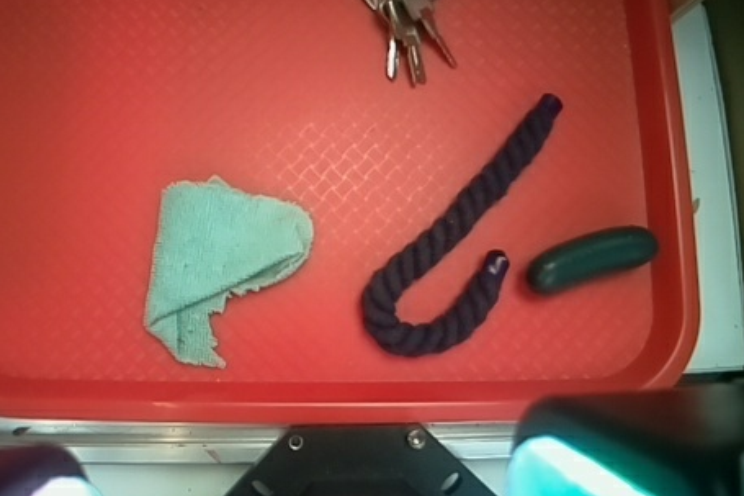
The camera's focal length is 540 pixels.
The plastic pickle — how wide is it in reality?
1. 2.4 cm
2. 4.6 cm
1

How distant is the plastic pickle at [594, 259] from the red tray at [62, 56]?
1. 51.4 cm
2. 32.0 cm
2

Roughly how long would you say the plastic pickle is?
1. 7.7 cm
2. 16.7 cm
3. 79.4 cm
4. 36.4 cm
1

